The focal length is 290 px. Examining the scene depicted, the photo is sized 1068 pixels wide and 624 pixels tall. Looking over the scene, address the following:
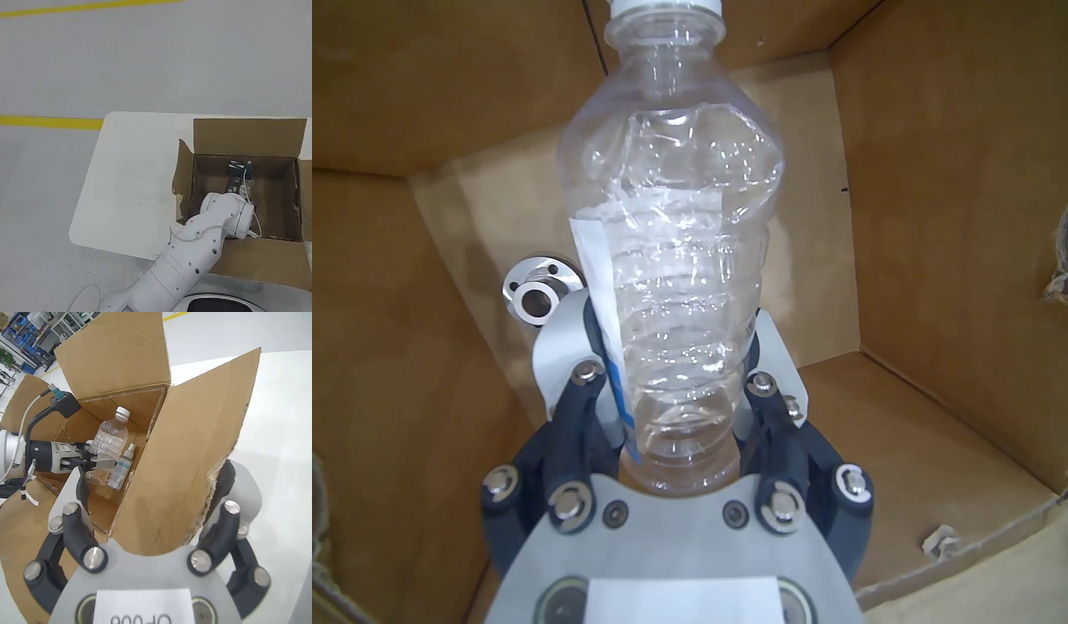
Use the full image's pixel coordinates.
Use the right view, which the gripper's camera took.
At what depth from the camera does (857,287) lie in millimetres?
230

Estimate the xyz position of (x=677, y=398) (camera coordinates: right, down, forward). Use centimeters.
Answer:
(-0.4, 2.8, 9.1)

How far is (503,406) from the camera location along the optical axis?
210 mm

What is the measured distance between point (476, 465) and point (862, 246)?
12.13 inches

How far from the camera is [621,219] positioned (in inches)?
2.79

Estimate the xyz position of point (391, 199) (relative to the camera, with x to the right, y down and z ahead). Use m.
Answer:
(-0.186, -0.071, 0.157)

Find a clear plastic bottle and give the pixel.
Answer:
(672,205)

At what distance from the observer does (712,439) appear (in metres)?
0.101

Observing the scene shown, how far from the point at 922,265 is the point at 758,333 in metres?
0.123

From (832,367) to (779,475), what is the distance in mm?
202

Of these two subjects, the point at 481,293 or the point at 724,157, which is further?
the point at 481,293

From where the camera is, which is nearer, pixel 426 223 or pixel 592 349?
pixel 592 349

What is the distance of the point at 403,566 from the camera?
0.359ft

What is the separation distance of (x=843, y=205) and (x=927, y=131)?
78 millimetres

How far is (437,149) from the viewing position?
15.2 centimetres

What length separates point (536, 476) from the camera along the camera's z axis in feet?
0.223

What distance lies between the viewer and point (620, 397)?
0.313 feet

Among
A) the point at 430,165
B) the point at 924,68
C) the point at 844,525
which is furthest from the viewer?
the point at 430,165
